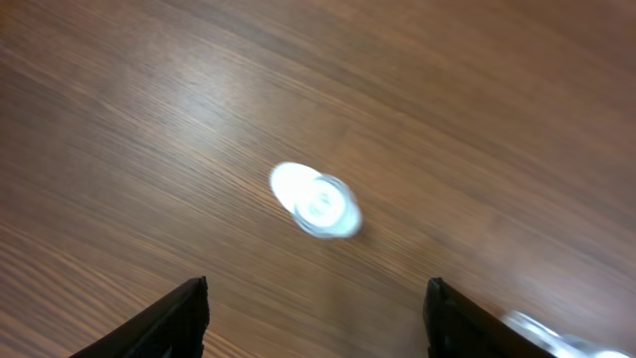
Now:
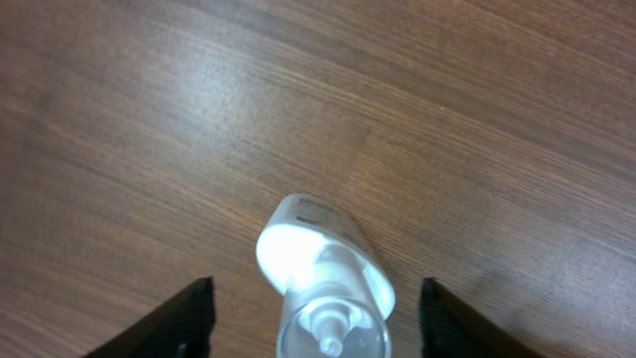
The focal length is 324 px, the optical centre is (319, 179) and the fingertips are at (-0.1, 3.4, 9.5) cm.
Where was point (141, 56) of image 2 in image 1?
[183, 59]
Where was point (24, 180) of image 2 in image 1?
[79, 145]
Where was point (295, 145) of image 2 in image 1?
[294, 133]
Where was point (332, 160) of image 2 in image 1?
[320, 146]
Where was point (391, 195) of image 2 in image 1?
[361, 174]
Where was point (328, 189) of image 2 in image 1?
[315, 167]
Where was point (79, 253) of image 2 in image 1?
[116, 206]
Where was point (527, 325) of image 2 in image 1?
[460, 280]
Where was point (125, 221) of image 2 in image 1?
[157, 182]
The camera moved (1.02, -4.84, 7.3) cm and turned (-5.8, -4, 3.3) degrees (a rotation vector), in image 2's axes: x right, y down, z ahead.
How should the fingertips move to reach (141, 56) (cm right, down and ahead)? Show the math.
In image 1: (183, 59)
Lens distortion: small
With the camera's turn undone = (183, 59) rotated by (5.8, 4, -3.3) degrees = (196, 32)
Shift in x = 196 − 141 = 55 px
Pixels from centre = 196 − 319 = -123 px
Depth = (focal length × move right − pixels from centre × move ahead) ÷ shift = (324 × 1.02 − (-123) × 7.3) ÷ 55 = (330.48 − (-897.9)) ÷ 55 = 1228.38 ÷ 55 = 22.3 cm
Right of the camera ≈ -12.4 cm
Down from the camera ≈ -8.6 cm
From the fingertips = (right, down, depth) − fingertips = (-12.4, -8.6, 22.3) − (-0.1, 3.4, 9.5) = (-12.3, -12.0, 12.8) cm
Is that point where the fingertips would close? no
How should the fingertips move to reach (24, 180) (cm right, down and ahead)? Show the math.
In image 1: (79, 145)
Lens distortion: small
With the camera's turn undone = (79, 145) rotated by (5.8, 4, -3.3) degrees = (107, 127)
Shift in x = 107 − 24 = 83 px
Pixels from centre = 107 − 319 = -212 px
Depth = (focal length × move right − pixels from centre × move ahead) ÷ shift = (324 × 1.02 − (-212) × 7.3) ÷ 83 = (330.48 − (-1547.6)) ÷ 83 = 1878.08 ÷ 83 = 22.6 cm
Right of the camera ≈ -20.9 cm
Down from the camera ≈ 0.1 cm
From the fingertips = (right, down, depth) − fingertips = (-20.9, 0.1, 22.6) − (-0.1, 3.4, 9.5) = (-20.8, -3.3, 13.1) cm
Is that point where the fingertips would close? no
